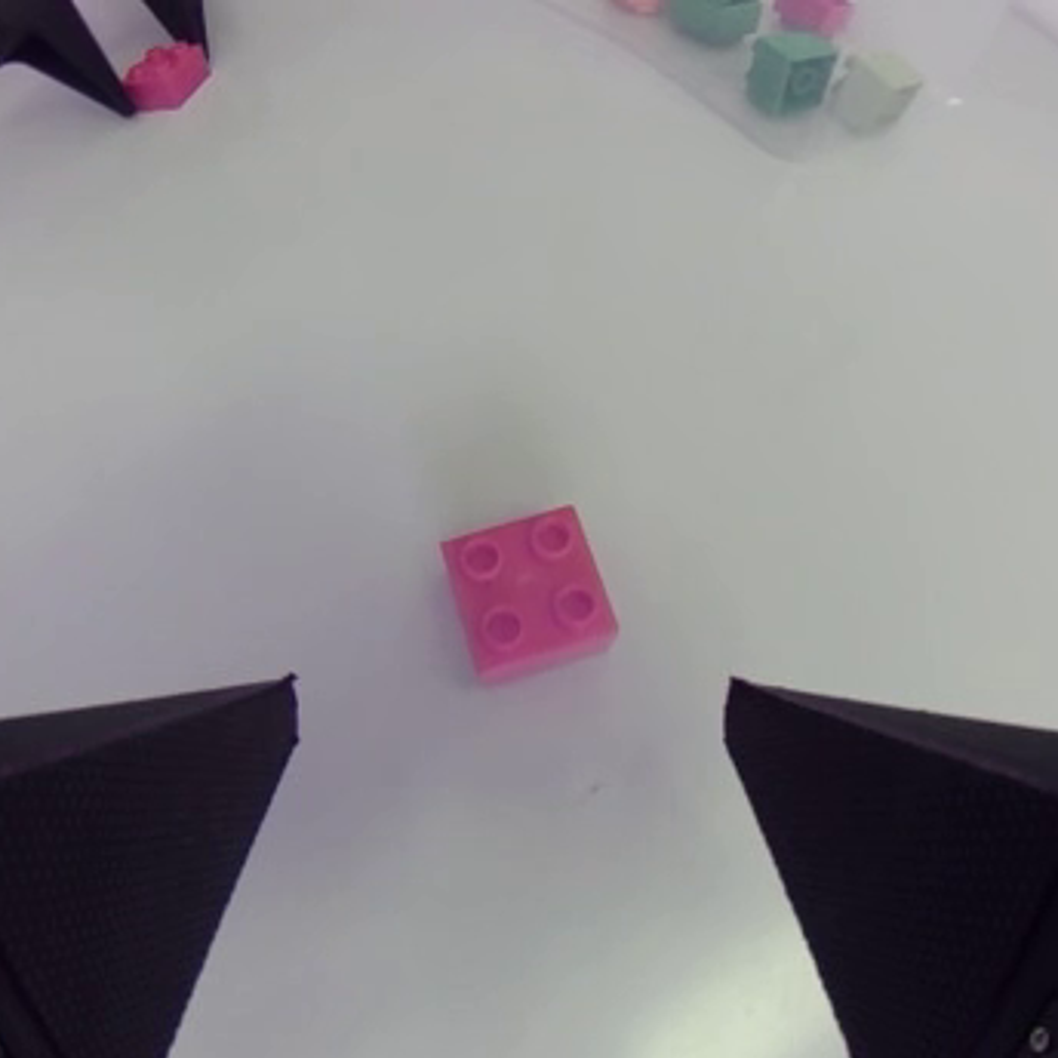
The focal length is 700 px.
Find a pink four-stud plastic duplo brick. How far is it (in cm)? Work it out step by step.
Pixel: (536, 616)
Opposite edges: (509, 524), (551, 666)
Apparent size = sqrt((551 - 509)^2 + (666 - 524)^2) = 148 px
Physical size ≈ 3.2 cm
Distance = focal length * physical size / apparent size = 700 * 3.2 / 148 = 15.1 cm
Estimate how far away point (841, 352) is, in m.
0.20
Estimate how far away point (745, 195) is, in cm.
22.6
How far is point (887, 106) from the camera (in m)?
0.23
